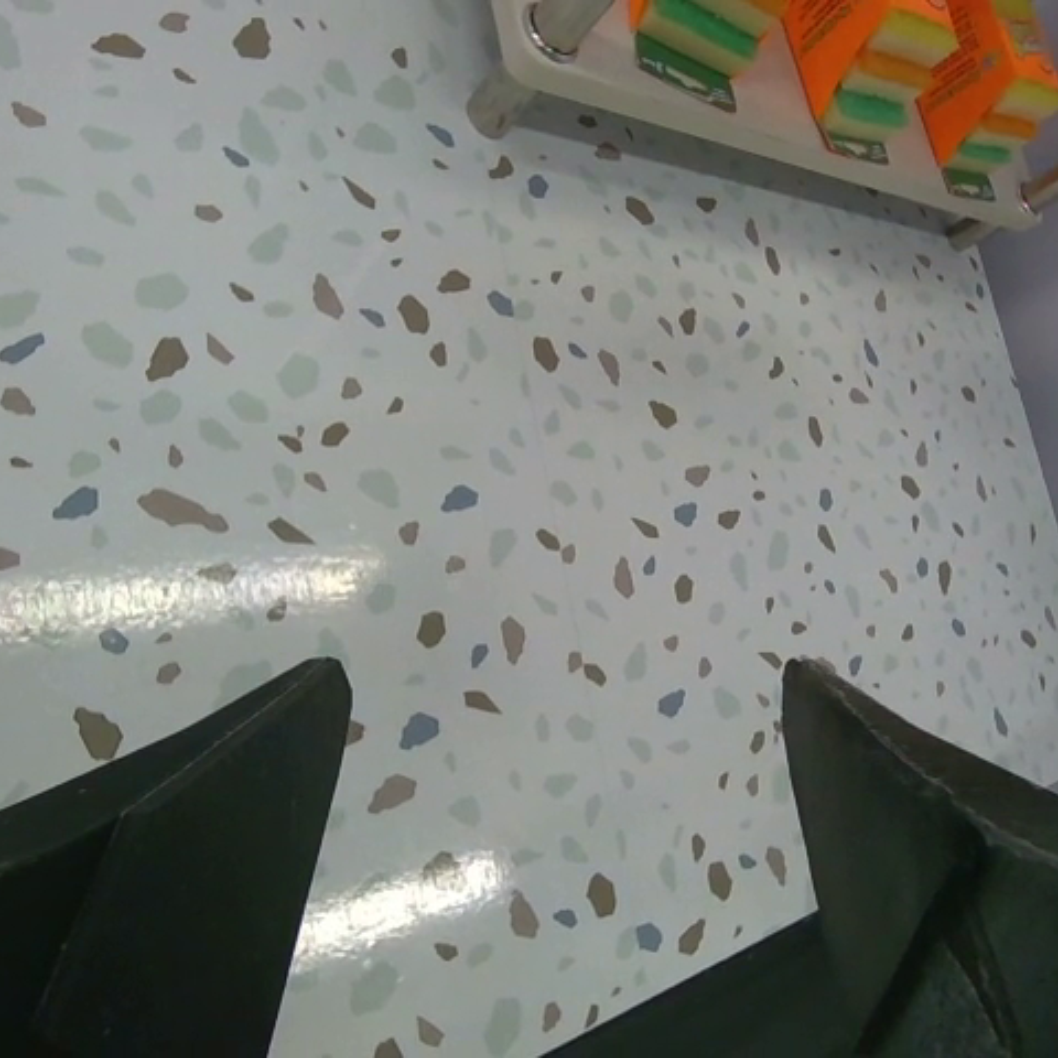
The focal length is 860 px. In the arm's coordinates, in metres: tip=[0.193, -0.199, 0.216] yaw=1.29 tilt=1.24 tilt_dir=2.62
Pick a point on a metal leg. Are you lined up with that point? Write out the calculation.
Metal leg: at (558, 45)
Going straight down, the gripper lands at: (251, 753)
Offset right in the picture ≈ 0.076 m
Offset up in the picture ≈ 0.314 m
Picture right, in the arm's axes = (cos(yaw), sin(yaw)) = (cos(1.29), sin(1.29)) = (0.277, 0.961)
Picture up, in the arm's axes = (-sin(yaw), cos(yaw)) = (-0.961, 0.277)
Move = offset right * picture right + offset up * picture up = 0.076 * (0.277, 0.961) + 0.314 * (-0.961, 0.277) = (-0.281, 0.160) m
Target = tip + move = (0.193, -0.199) + (-0.281, 0.160) = (-0.088, -0.039) m
Length of the move = sqrt((-0.281)^2 + 0.160^2) = 0.323 m
Lined up (within 0.02 m)? 0.323 >= 0.02, so no
